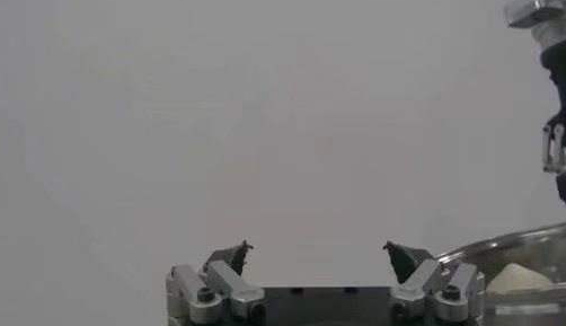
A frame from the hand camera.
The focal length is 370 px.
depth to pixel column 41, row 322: 61.0 centimeters
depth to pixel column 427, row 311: 15.2 centimeters
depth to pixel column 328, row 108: 64.9 centimeters
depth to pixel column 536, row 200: 65.2 centimeters
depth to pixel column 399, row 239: 63.8 centimeters
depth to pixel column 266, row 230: 63.1 centimeters
